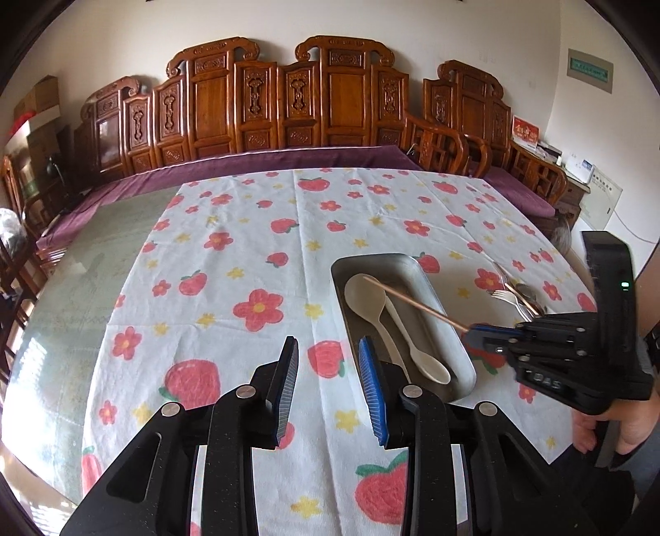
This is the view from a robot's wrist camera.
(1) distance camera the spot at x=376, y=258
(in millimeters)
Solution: around 338 mm
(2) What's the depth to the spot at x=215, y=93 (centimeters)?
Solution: around 94.0 cm
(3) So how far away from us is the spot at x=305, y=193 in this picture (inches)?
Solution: around 22.1 in
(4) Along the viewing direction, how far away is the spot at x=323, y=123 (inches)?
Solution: around 44.2 in
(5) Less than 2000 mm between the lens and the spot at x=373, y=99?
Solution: yes
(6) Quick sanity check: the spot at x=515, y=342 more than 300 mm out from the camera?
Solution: no
